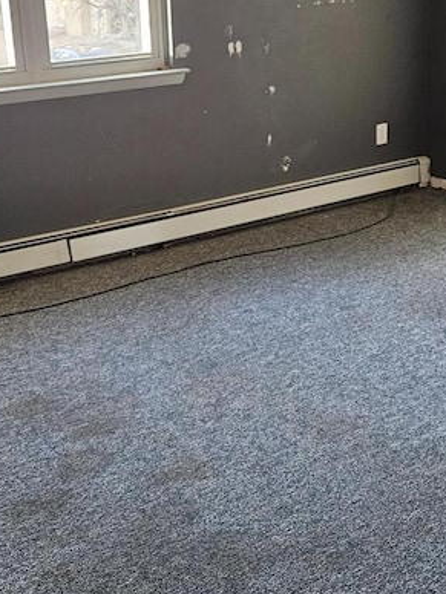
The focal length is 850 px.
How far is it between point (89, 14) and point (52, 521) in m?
2.56

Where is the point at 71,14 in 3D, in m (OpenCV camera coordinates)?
(-0.71, -1.32, 3.89)

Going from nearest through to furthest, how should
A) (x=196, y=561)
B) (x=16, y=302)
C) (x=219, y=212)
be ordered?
(x=196, y=561)
(x=16, y=302)
(x=219, y=212)

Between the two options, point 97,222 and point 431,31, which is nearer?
point 97,222

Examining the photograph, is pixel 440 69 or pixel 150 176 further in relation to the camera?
pixel 440 69

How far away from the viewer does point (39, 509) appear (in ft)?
7.62

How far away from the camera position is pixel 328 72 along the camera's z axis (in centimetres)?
474

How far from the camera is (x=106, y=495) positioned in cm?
238

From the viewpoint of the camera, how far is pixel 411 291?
3719 mm

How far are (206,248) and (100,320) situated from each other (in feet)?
3.29

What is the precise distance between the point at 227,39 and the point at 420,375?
7.12ft

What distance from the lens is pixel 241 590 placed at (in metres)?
2.02

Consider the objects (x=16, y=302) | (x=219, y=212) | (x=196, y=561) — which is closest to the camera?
(x=196, y=561)

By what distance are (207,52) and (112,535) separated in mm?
2782

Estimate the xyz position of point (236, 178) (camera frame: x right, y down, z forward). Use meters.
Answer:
(0.07, -0.64, 4.59)

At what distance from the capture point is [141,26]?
4129mm

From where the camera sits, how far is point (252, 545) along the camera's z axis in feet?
7.12

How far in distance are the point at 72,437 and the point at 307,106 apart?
106 inches

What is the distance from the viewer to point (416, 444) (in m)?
2.59

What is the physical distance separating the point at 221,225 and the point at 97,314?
1.19 m

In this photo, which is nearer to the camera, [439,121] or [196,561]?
[196,561]

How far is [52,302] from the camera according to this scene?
3720mm

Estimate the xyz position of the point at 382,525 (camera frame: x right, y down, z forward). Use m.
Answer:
(0.40, 0.58, 2.23)
